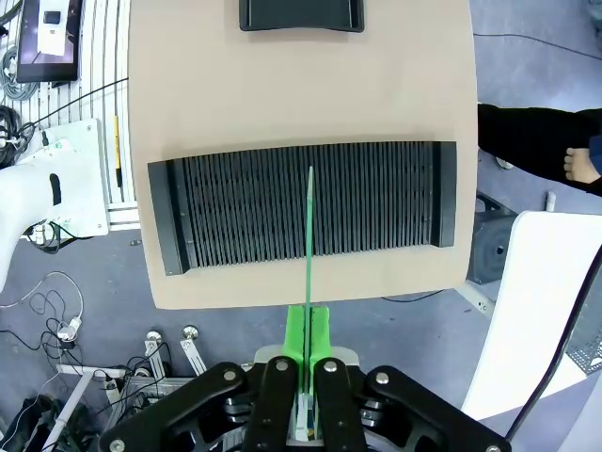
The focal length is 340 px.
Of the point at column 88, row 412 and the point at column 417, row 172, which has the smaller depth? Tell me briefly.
Closer: the point at column 417, row 172

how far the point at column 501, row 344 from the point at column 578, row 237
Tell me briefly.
I'd say 33.6 centimetres.

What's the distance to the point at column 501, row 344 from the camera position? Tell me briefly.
Looks like 68.8 centimetres.

